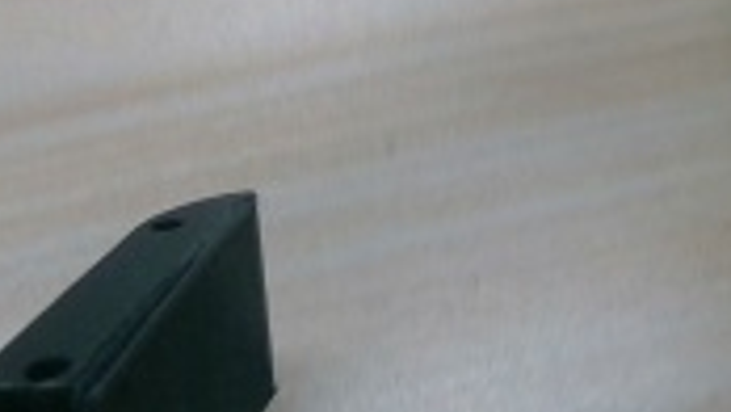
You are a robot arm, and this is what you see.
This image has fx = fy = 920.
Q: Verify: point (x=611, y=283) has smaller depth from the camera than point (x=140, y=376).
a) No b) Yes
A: a) No
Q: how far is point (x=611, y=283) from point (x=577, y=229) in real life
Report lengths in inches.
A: 0.4 in
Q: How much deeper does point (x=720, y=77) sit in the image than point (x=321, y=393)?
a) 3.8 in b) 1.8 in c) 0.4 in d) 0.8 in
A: d) 0.8 in
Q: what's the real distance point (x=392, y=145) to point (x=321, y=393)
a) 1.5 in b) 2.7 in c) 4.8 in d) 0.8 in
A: a) 1.5 in
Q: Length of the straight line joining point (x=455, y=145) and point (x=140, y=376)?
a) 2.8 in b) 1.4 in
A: a) 2.8 in
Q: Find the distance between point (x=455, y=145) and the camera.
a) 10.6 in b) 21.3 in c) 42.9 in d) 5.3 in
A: d) 5.3 in
